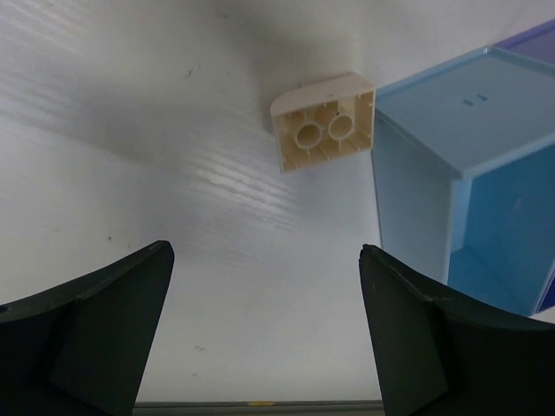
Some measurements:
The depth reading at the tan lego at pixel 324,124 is 156 millimeters.
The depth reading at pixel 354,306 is 298 millimeters.
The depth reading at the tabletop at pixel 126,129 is 150 millimeters.
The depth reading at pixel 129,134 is 152 millimeters.
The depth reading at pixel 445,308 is 78 millimeters.
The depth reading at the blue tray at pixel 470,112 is 145 millimeters.
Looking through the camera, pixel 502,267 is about 243 millimeters away.
